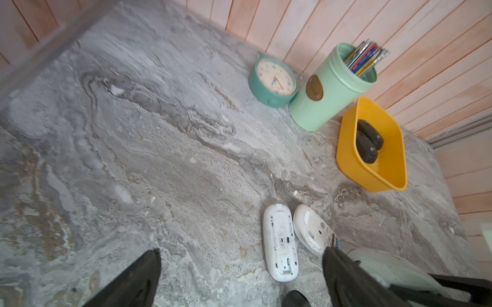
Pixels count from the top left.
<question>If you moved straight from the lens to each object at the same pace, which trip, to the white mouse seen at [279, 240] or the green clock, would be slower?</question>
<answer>the green clock</answer>
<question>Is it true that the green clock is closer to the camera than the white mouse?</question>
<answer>no</answer>
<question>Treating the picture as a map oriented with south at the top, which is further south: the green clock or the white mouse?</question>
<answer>the green clock</answer>
